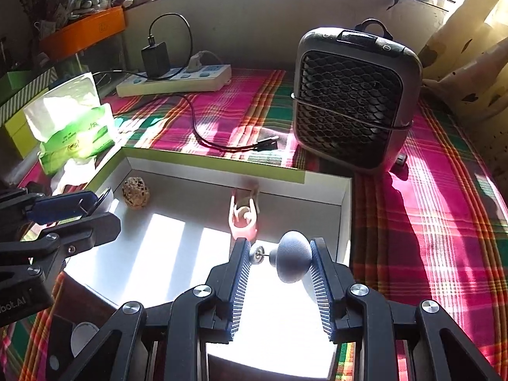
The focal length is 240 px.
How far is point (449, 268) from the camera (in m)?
0.160
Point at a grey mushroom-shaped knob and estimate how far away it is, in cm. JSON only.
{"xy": [293, 261], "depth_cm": 10.4}
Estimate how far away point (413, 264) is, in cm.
16.8
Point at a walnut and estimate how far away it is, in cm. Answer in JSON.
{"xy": [135, 191], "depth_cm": 19.2}
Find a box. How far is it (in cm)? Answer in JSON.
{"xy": [165, 251], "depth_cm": 17.8}
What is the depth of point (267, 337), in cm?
13.4
